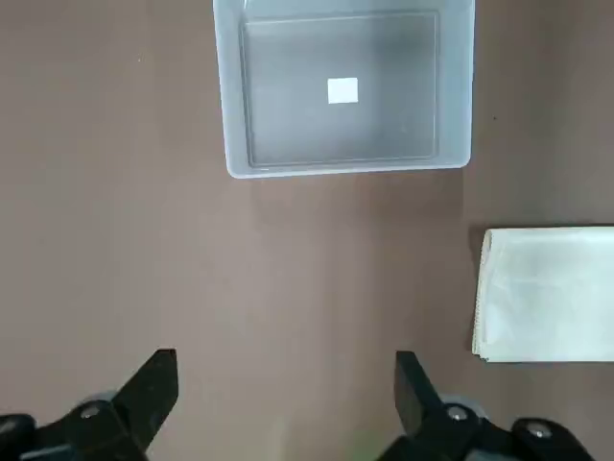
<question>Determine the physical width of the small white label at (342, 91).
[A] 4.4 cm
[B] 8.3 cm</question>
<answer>[A] 4.4 cm</answer>
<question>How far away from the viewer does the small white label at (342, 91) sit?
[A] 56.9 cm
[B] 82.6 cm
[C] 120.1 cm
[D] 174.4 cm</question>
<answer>[A] 56.9 cm</answer>
